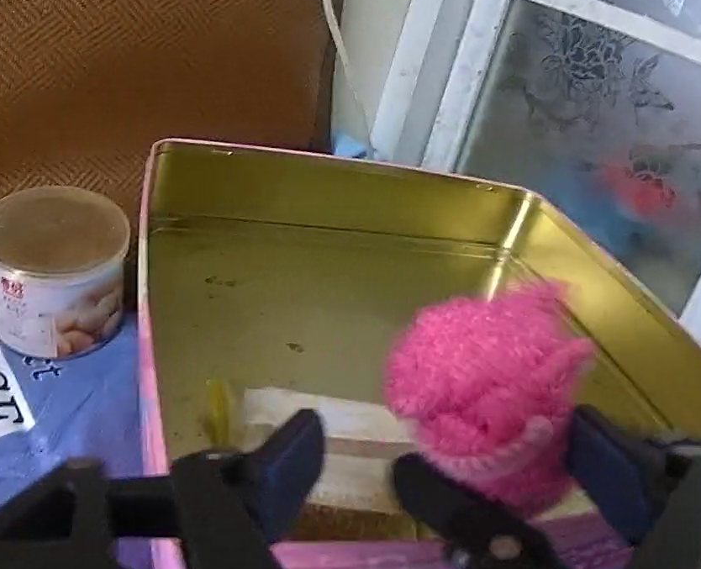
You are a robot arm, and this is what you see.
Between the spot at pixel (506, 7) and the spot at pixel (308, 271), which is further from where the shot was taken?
spot at pixel (506, 7)
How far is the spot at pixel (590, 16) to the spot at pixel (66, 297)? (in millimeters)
521
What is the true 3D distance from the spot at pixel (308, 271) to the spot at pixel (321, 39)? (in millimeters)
251
